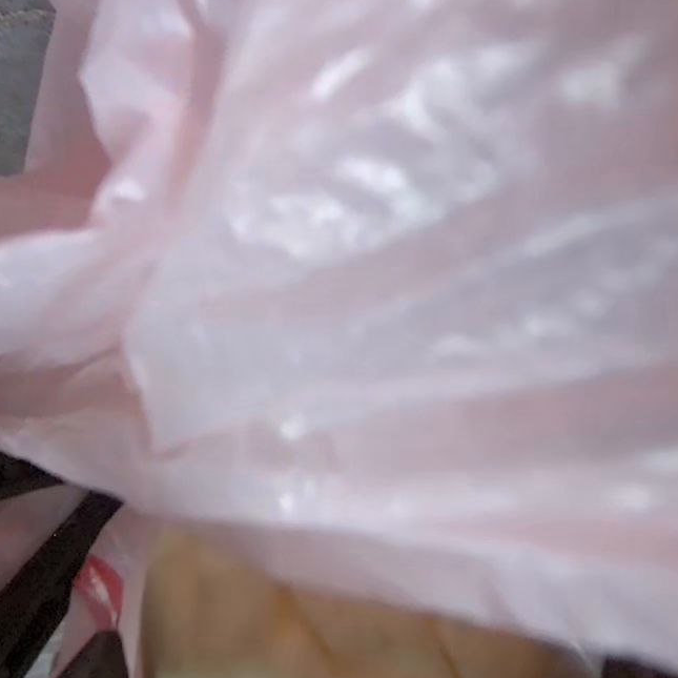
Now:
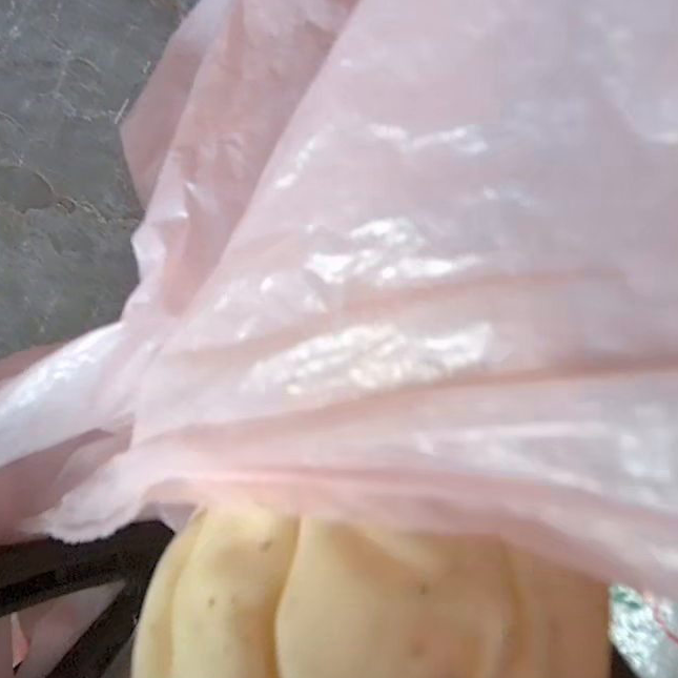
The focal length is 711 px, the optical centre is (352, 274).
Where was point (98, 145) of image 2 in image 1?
out of view
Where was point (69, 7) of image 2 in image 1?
out of view
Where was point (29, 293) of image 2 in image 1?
out of view
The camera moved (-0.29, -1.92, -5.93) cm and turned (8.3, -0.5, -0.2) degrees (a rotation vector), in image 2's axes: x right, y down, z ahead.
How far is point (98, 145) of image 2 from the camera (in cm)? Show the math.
Same point in image 1: out of view, so can't triangulate
Depth: about 26.6 cm
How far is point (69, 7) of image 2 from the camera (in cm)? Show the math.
Same point in image 1: out of view, so can't triangulate
Depth: about 28.1 cm
